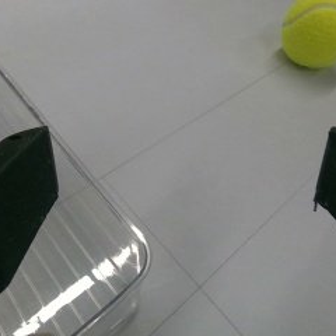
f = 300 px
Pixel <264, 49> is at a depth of 306 millimeters.
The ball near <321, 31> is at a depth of 250 millimeters.
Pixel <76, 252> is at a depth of 170 millimeters.
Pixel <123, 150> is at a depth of 214 millimeters.
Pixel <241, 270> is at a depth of 175 millimeters.
